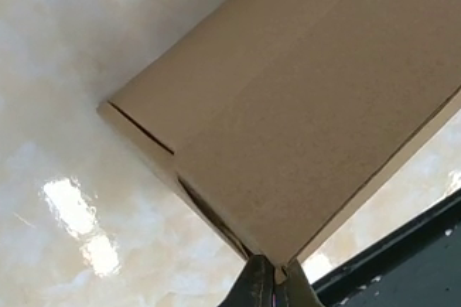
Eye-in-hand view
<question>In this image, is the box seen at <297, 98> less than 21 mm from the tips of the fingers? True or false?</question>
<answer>False</answer>
